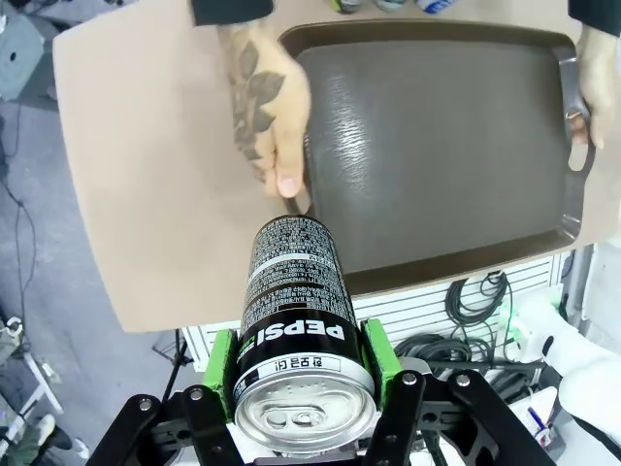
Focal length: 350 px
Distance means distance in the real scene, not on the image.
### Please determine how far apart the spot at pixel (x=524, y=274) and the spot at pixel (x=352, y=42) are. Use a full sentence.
A straight line from the spot at pixel (x=524, y=274) to the spot at pixel (x=352, y=42) would be 796 mm long.

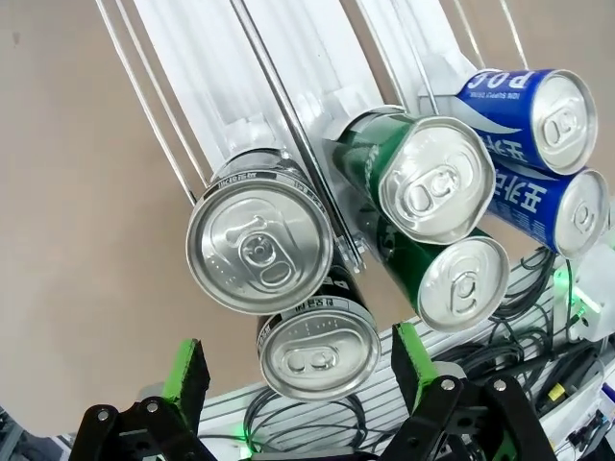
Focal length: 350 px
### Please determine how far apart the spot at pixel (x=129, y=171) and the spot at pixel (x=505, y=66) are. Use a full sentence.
A straight line from the spot at pixel (x=129, y=171) to the spot at pixel (x=505, y=66) would be 332 mm long.

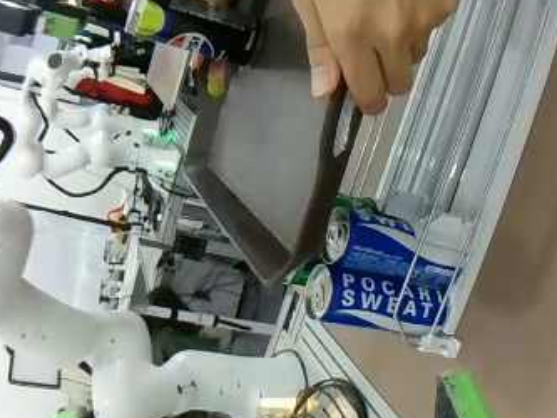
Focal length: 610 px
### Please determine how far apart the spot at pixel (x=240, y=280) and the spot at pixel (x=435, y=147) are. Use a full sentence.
A straight line from the spot at pixel (x=240, y=280) to the spot at pixel (x=435, y=147) would be 2928 mm long.

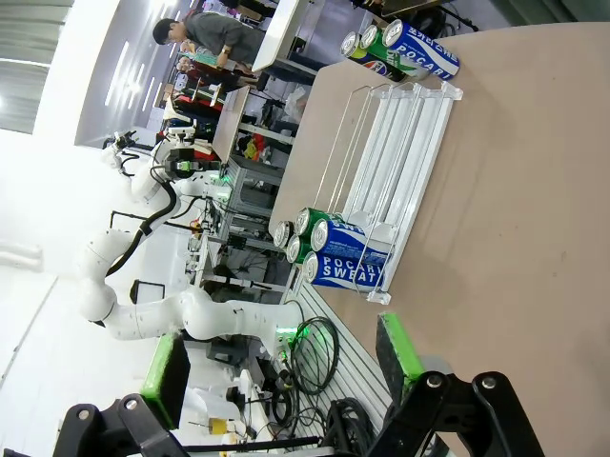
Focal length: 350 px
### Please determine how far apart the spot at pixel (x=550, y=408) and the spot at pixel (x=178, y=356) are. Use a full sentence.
A straight line from the spot at pixel (x=550, y=408) to the spot at pixel (x=178, y=356) would be 378 mm long.

